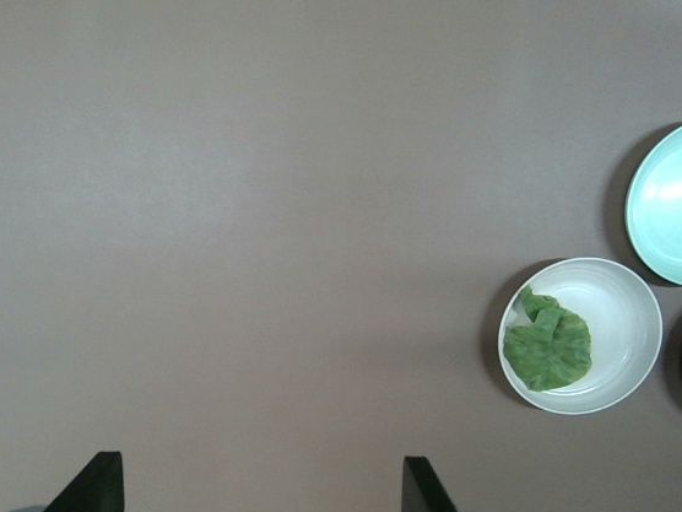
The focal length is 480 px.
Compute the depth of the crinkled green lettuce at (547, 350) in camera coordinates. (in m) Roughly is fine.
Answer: The camera is 0.59 metres from the crinkled green lettuce at (547, 350).
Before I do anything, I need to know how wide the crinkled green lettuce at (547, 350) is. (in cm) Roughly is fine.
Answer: About 11 centimetres.
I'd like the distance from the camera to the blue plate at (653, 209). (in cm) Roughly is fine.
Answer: Roughly 56 centimetres from the viewpoint.
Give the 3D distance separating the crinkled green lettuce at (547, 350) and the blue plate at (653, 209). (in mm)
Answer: My estimate is 207 millimetres.
